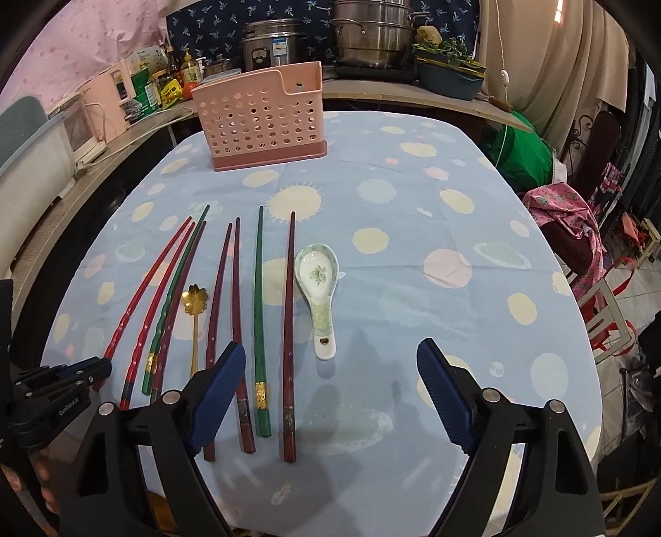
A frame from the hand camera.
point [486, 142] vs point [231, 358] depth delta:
621mm.
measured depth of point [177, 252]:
252mm.
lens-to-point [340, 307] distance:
204mm.
